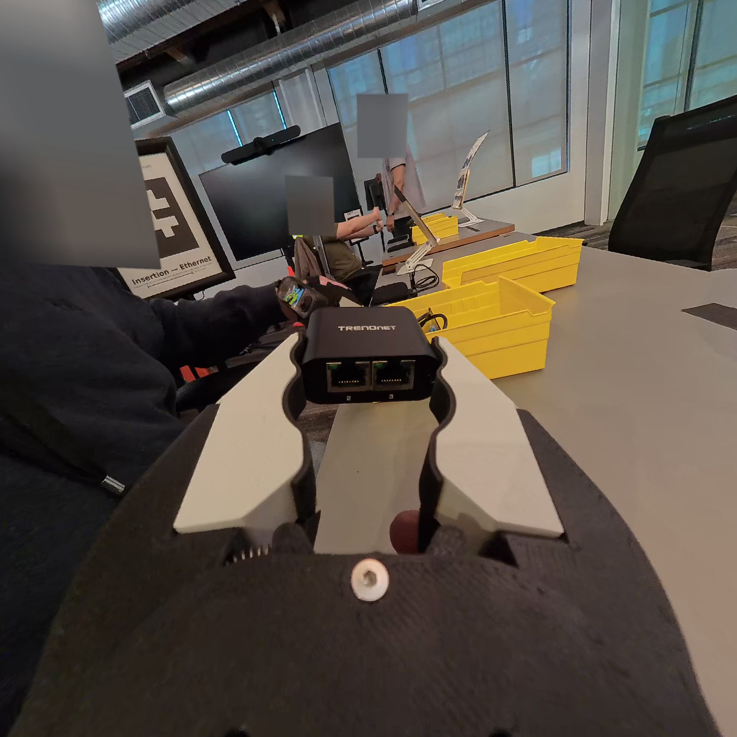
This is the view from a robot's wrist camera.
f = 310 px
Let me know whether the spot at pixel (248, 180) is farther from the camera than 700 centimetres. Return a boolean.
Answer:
false
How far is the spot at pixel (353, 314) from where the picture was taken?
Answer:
about 14.4 centimetres
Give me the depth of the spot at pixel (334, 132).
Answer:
about 317.4 centimetres
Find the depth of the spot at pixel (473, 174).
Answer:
about 447.7 centimetres
